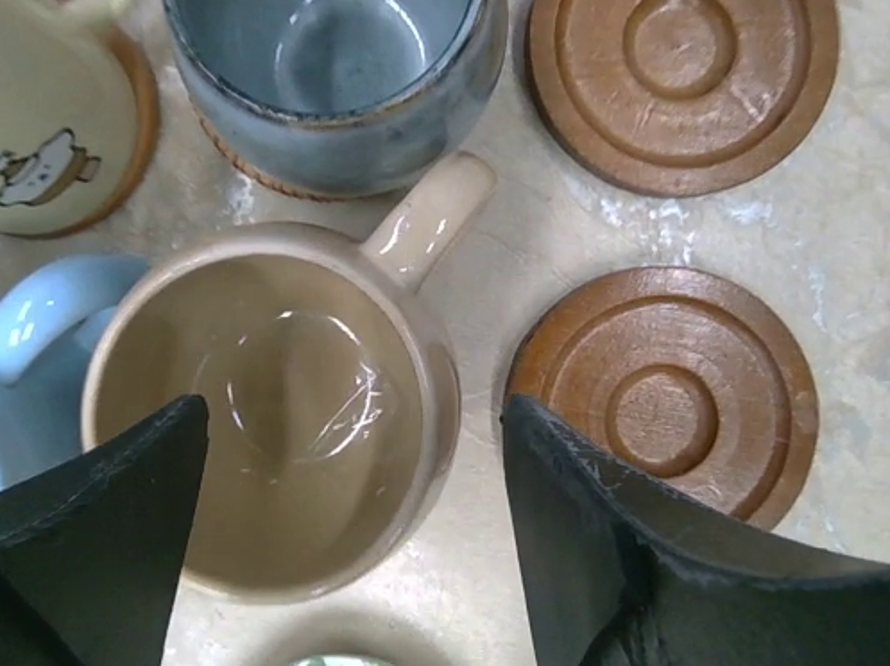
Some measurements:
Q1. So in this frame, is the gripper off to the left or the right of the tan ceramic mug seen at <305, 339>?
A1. right

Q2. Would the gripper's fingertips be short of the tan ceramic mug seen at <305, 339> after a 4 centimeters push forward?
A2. Yes

